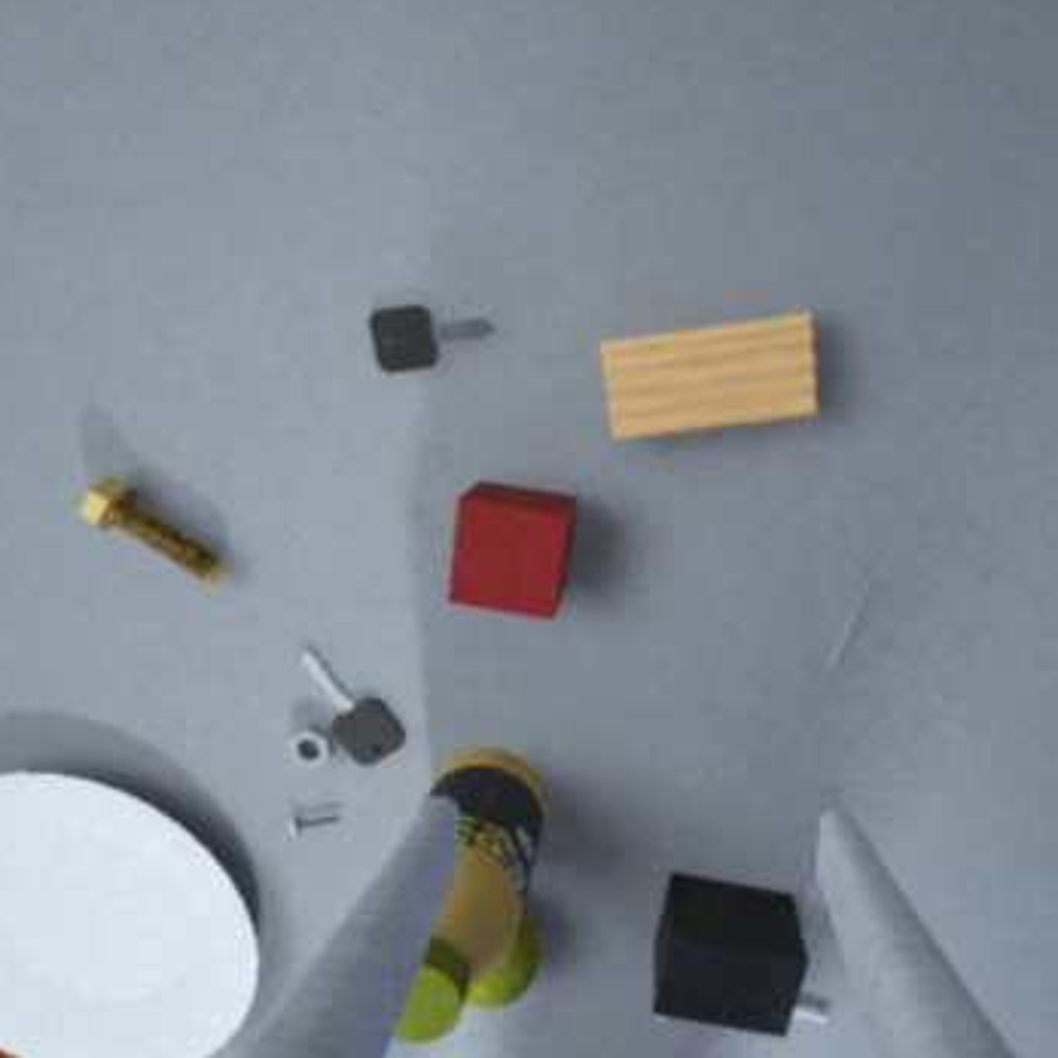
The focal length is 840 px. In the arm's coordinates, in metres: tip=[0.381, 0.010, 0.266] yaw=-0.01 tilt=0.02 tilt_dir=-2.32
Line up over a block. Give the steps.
Block: pixel (510, 550)
Going straight down, the gripper lands at: (651, 581)
Offset right in the image ≈ -0.049 m
Offset up in the image ≈ 0.021 m
Image right, in the arm's axes = (cos(yaw), sin(yaw)) = (cos(-0.01), sin(-0.01)) = (1.000, -0.010)
Image up, in the arm's axes = (-sin(yaw), cos(yaw)) = (0.010, 1.000)
Move = offset right · image right + offset up · image up = -0.049 · (1.000, -0.010) + 0.021 · (0.010, 1.000) = (-0.049, 0.021) m
Target = tip + move = (0.381, 0.010) + (-0.049, 0.021) = (0.332, 0.031) m
Length of the move = √((-0.049)² + 0.021²) = 0.053 m
Lined up before moving (within 0.02 m)? 0.053 ≥ 0.02, so no
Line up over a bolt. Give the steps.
Bolt: pixel (157, 532)
Going straight down, the gripper lands at: (651, 581)
Offset right in the image ≈ -0.190 m
Offset up in the image ≈ 0.017 m
Image right, in the arm's axes = (cos(yaw), sin(yaw)) = (cos(-0.01), sin(-0.01)) = (1.000, -0.010)
Image up, in the arm's axes = (-sin(yaw), cos(yaw)) = (0.010, 1.000)
Move = offset right · image right + offset up · image up = -0.190 · (1.000, -0.010) + 0.017 · (0.010, 1.000) = (-0.190, 0.019) m
Target = tip + move = (0.381, 0.010) + (-0.190, 0.019) = (0.191, 0.029) m
Length of the move = √((-0.190)² + 0.019²) = 0.191 m
Lined up before moving (within 0.02 m)? 0.191 ≥ 0.02, so no
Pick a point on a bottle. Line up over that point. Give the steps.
Bottle: pixel (480, 885)
Going straight down, the gripper lands at: (651, 581)
Offset right in the image ≈ -0.053 m
Offset up in the image ≈ -0.083 m
Image right, in the arm's axes = (cos(yaw), sin(yaw)) = (cos(-0.01), sin(-0.01)) = (1.000, -0.010)
Image up, in the arm's axes = (-sin(yaw), cos(yaw)) = (0.010, 1.000)
Move = offset right · image right + offset up · image up = -0.053 · (1.000, -0.010) + (-0.083) · (0.010, 1.000) = (-0.054, -0.082) m
Target = tip + move = (0.381, 0.010) + (-0.054, -0.082) = (0.327, -0.072) m
Length of the move = √((-0.054)² + (-0.082)²) = 0.098 m
Lined up before moving (within 0.02 m)? 0.098 ≥ 0.02, so no
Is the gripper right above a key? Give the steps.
Key: pixel (416, 336)
Going straight down, the gripper lands at: (651, 581)
Offset right in the image ≈ -0.089 m
Offset up in the image ≈ 0.090 m
Image right, in the arm's axes = (cos(yaw), sin(yaw)) = (cos(-0.01), sin(-0.01)) = (1.000, -0.010)
Image up, in the arm's axes = (-sin(yaw), cos(yaw)) = (0.010, 1.000)
Move = offset right · image right + offset up · image up = -0.089 · (1.000, -0.010) + 0.090 · (0.010, 1.000) = (-0.088, 0.091) m
Target = tip + move = (0.381, 0.010) + (-0.088, 0.091) = (0.293, 0.101) m
Length of the move = √((-0.088)² + 0.091²) = 0.127 m
Lined up (within 0.02 m)? 0.127 ≥ 0.02, so no
